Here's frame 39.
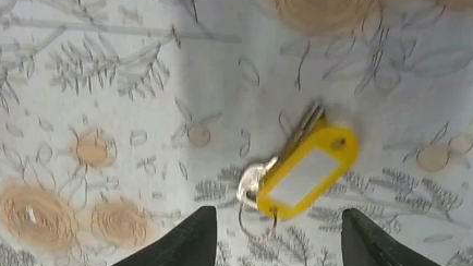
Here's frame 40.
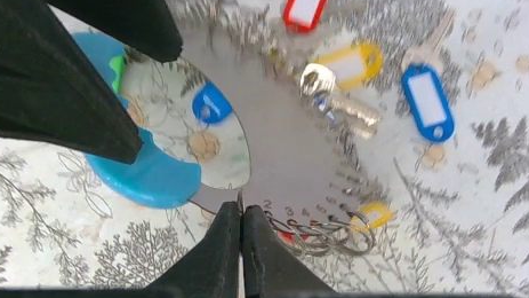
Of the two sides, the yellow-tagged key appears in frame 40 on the right.
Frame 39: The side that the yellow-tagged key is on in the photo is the right.
